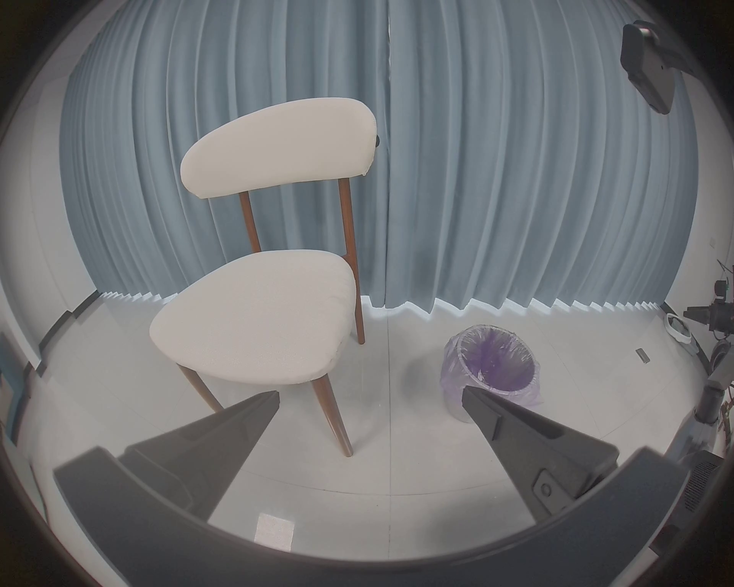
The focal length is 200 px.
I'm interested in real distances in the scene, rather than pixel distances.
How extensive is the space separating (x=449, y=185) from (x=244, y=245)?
89.0 cm

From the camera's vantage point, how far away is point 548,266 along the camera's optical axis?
845 mm

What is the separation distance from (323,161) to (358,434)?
0.718 meters

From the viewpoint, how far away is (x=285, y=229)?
0.806m

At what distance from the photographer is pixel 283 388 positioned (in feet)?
2.074

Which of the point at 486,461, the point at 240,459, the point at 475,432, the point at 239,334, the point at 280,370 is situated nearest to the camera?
the point at 240,459

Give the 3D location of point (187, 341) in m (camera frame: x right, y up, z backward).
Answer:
(-0.276, -0.073, -0.237)

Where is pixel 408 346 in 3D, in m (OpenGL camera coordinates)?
(0.169, -0.217, -0.790)

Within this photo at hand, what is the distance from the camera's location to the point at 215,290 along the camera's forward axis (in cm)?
34.9

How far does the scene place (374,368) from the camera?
0.708m

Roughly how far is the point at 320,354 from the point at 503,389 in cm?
49.5

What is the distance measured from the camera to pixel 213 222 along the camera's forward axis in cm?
74.0

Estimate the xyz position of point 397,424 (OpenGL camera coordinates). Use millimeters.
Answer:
(91, -397, -534)

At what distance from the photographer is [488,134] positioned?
20.71 inches

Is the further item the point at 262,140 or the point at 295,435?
the point at 295,435

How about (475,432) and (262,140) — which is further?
(475,432)

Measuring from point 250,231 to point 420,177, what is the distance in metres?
0.635

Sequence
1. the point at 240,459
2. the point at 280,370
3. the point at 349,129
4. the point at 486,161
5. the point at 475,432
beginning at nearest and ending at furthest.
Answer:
the point at 240,459 → the point at 280,370 → the point at 349,129 → the point at 475,432 → the point at 486,161

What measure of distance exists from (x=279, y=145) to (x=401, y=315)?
2.693ft

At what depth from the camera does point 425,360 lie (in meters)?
0.728

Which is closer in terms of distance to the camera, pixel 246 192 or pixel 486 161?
pixel 246 192

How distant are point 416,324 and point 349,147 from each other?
0.755 meters

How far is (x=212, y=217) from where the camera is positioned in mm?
724
